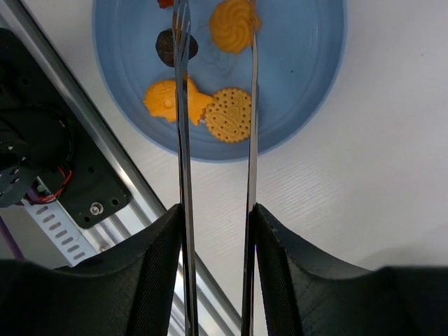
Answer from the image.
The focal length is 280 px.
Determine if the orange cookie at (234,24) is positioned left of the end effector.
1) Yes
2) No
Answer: 2) No
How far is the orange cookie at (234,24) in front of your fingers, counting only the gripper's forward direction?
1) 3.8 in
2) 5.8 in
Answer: 2) 5.8 in
